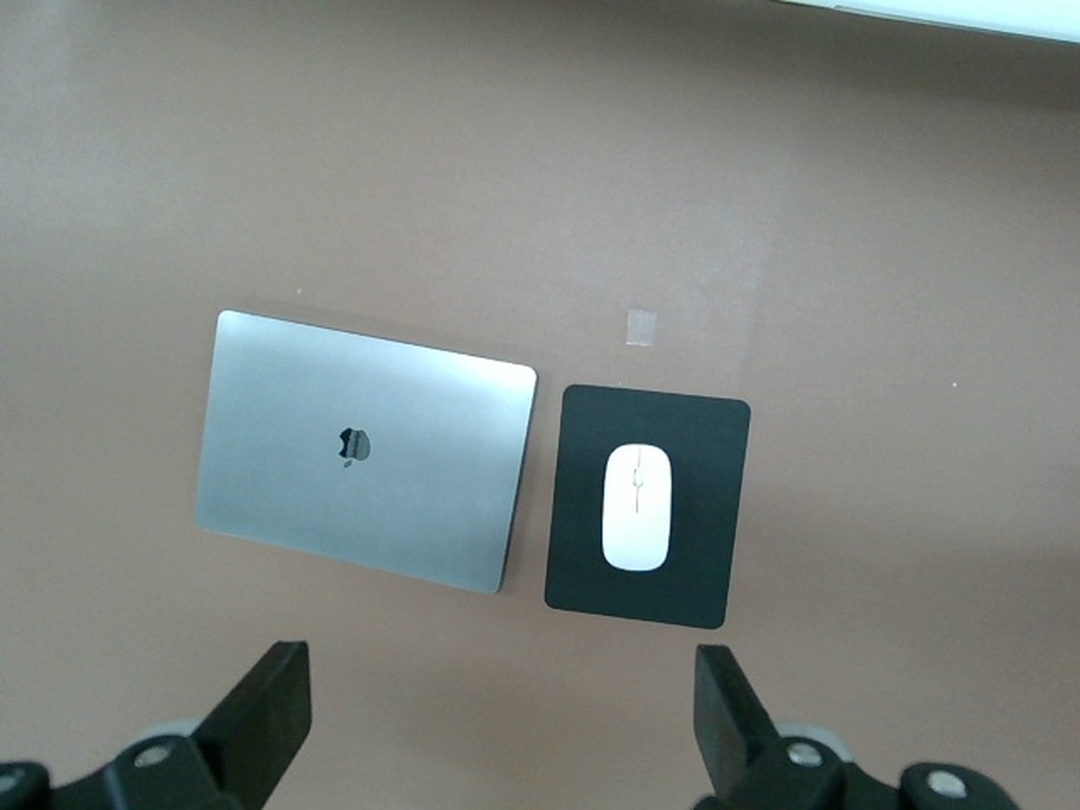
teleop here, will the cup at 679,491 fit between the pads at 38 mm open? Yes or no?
I'd need a view that shows the cup, and this one doesn't.
